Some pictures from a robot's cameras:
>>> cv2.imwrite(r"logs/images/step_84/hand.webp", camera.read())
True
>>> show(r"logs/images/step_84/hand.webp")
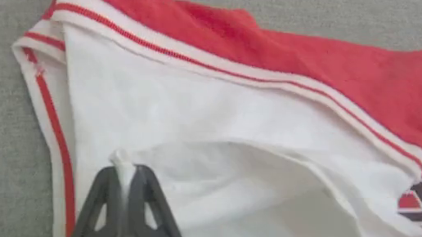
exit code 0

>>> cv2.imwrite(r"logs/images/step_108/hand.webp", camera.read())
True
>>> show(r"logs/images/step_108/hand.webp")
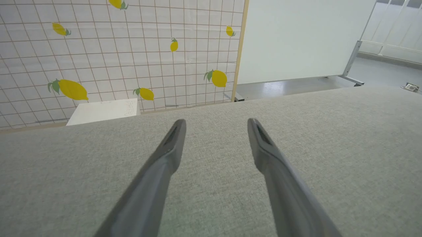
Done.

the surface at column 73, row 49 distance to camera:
53.1 centimeters.
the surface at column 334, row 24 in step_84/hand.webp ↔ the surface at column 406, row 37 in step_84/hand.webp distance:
5.6 centimeters.
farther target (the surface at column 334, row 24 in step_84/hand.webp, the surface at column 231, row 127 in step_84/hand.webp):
The surface at column 334, row 24 in step_84/hand.webp.
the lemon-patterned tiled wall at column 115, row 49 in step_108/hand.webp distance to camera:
57.5 centimeters.
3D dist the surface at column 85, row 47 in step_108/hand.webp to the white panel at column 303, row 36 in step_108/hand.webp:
117.1 centimeters.
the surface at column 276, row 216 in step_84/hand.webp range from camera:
16.3 centimeters.
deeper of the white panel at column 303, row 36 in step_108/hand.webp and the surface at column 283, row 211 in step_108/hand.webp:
The white panel at column 303, row 36 in step_108/hand.webp.
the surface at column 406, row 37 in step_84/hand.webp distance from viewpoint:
28.5 centimeters.
